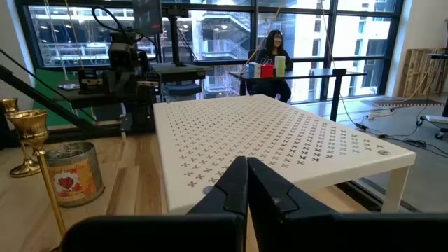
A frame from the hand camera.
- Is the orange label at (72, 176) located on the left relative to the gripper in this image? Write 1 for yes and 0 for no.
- 1
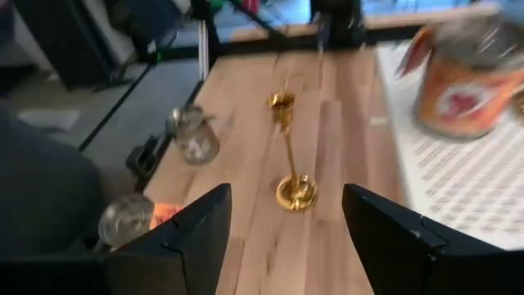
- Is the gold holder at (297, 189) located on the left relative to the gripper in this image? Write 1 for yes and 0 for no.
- 0
